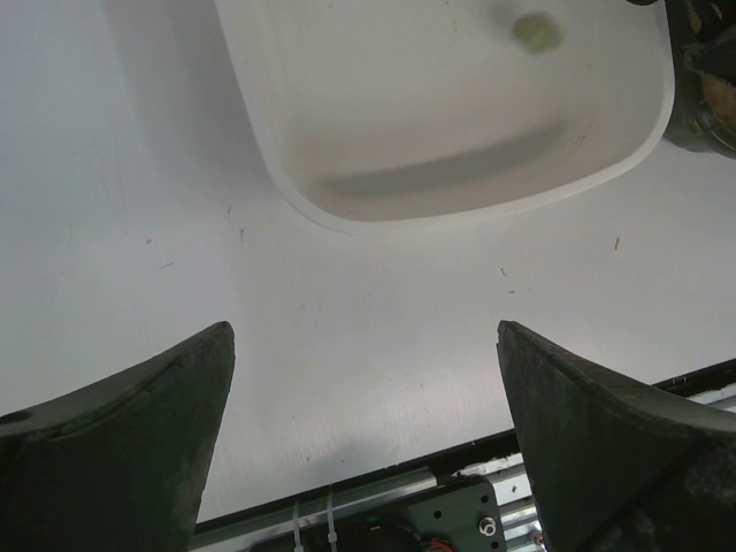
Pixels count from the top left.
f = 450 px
Need depth of the white tray @ [403, 114] from the camera. (Unit: cm) A rough figure will do. Use a full sentence.
=> The white tray @ [403, 114] lies at roughly 34 centimeters from the camera.
Tell me the sideways offset of the white tray @ [403, 114] relative to the end effector. (Unit: cm) A rough figure will do. Use a full sentence.
=> Measured left/right from the fingertips, the white tray @ [403, 114] sits 3 centimeters right.
